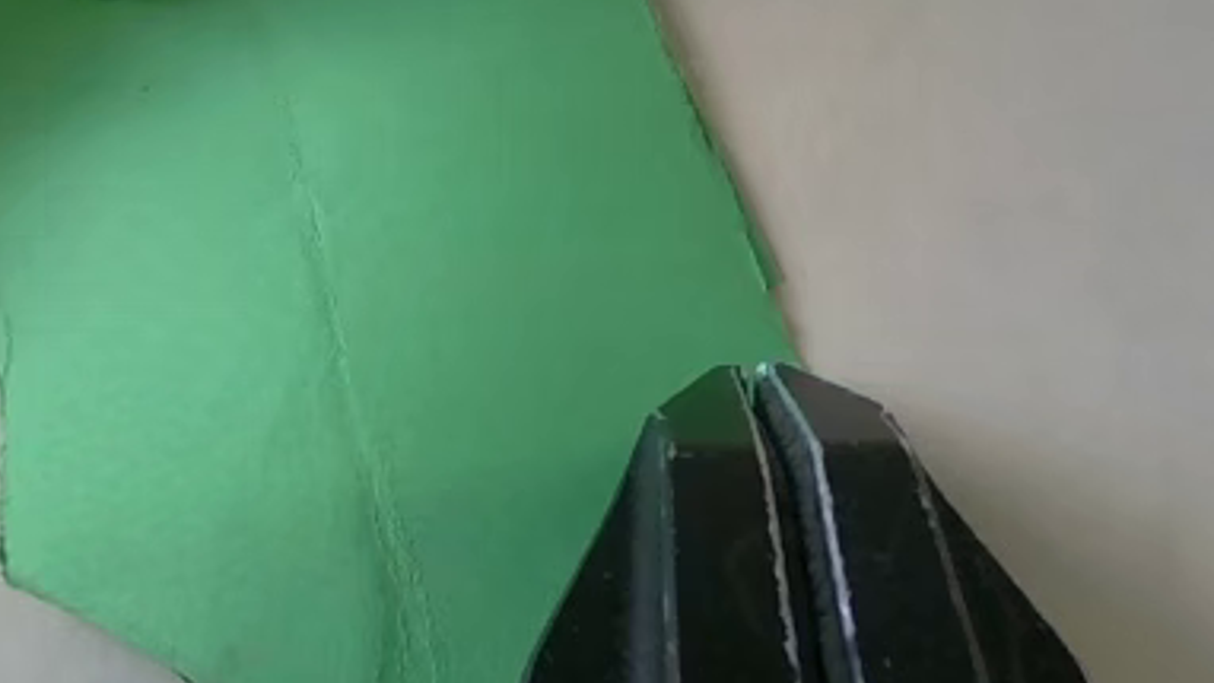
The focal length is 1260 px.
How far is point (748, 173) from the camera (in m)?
0.113
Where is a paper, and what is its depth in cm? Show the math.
Position in the image: (360, 227)
Edge pixels: (2, 396), (740, 215)
Apparent span = √((740 − 2)² + (396 − 215)²) = 760 px
Actual span ≈ 6.9 cm
Depth = focal length × actual span ÷ apparent span = 1260 × 6.9 ÷ 760 = 11.4 cm
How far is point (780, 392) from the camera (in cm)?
9.2
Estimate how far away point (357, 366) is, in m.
0.105
